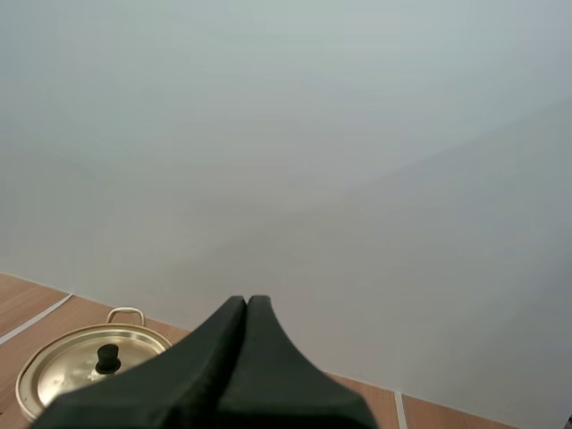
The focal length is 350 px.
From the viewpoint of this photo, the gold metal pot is 40cm away.
